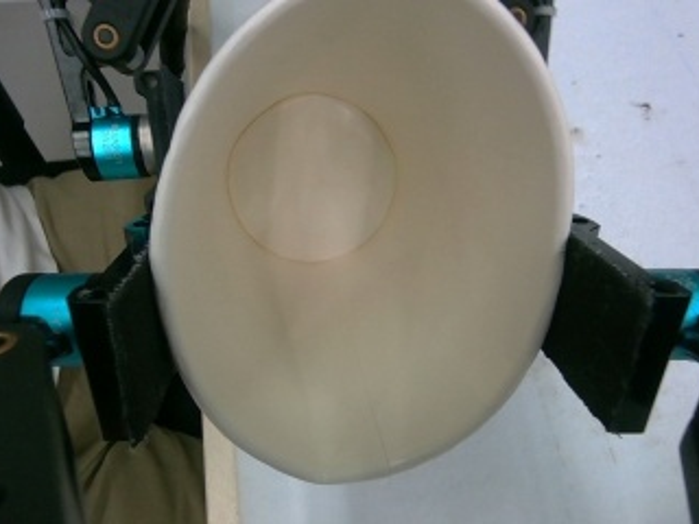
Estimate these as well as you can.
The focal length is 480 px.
From the camera, how far is pixel x=278, y=60 in centimetres? -> Relative to the camera, pixel x=278, y=60 sits at a depth of 9.2 centimetres.
20 centimetres: is pixel x=614, y=186 farther than that from the camera? Write 1 for yes and 0 for no. -> 1
In this photo, does pixel x=302, y=291 lie less than 9 centimetres from the point the shot was taken from? Write 1 for yes and 0 for no. -> 0
Let me know how far beyond pixel x=488, y=315 pixel x=125, y=206 sits along the viewing direction. Report lengths in centimetres. -> Behind pixel x=488, y=315, at a greater camera distance, sits pixel x=125, y=206, by 26.4 centimetres.
Could you estimate how far pixel x=455, y=418 is from the camera in centimetres? -> The distance from the camera to pixel x=455, y=418 is 10.2 centimetres.
Tell me how far into the scene pixel x=608, y=330 sits, measured from the camera. Report lengths in centimetres. -> The depth of pixel x=608, y=330 is 8.5 centimetres.
Checking: how far is pixel x=488, y=315 from pixel x=302, y=291 in centimetres? -> The straight-line distance between pixel x=488, y=315 and pixel x=302, y=291 is 5.6 centimetres.
